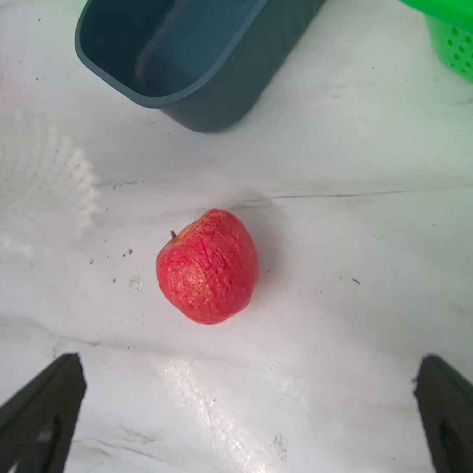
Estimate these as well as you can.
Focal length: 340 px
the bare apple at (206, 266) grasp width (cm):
5.6
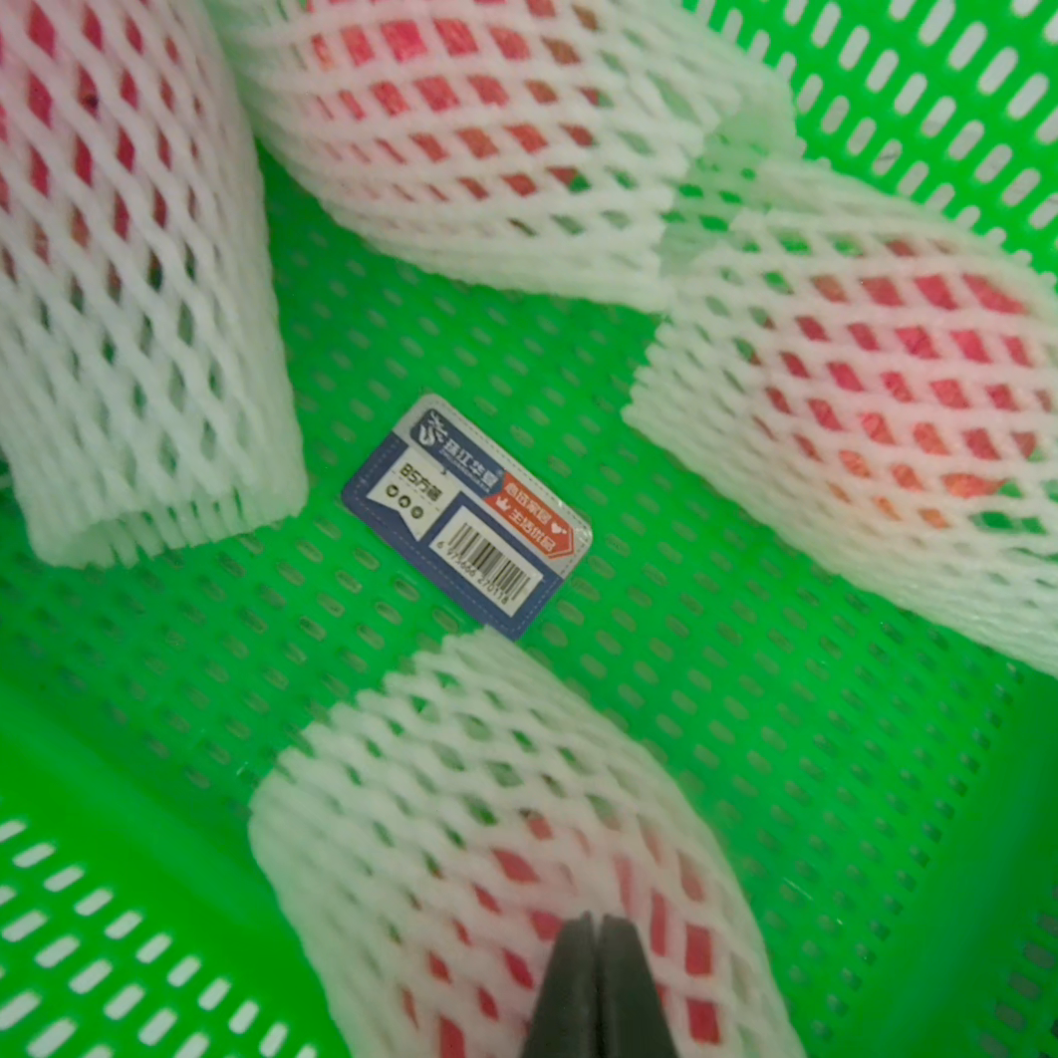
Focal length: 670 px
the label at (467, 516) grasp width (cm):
3.4
